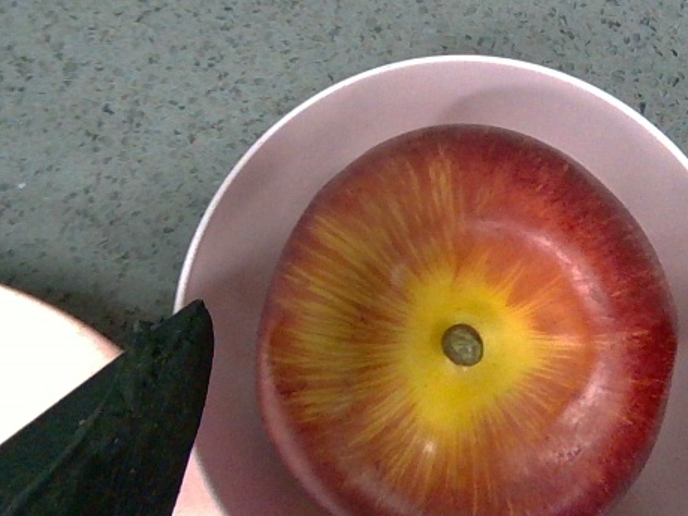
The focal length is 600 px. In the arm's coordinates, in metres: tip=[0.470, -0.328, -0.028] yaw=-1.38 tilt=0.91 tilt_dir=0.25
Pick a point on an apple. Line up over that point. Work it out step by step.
Apple: at (467, 343)
Where the gripper would land: (458, 325)
Error right in the picture ≈ 0.001 m
Error up in the picture ≈ -0.005 m
Picture right, in the arm's axes = (cos(yaw), sin(yaw)) = (cos(-1.38), sin(-1.38)) = (0.190, -0.982)
Picture up, in the arm's axes = (-sin(yaw), cos(yaw)) = (0.982, 0.190)
Move = error right × picture right + error up × picture up = 0.001 × (0.190, -0.982) + (-0.005) × (0.982, 0.190) = (-0.005, -0.002) m
Goal = tip + move = (0.470, -0.328) + (-0.005, -0.002) = (0.465, -0.330) m
Length of the move = √((-0.005)² + (-0.002)²) = 0.005 m
Lined up before moving (within 0.02 m)? 0.005 < 0.02, so yes
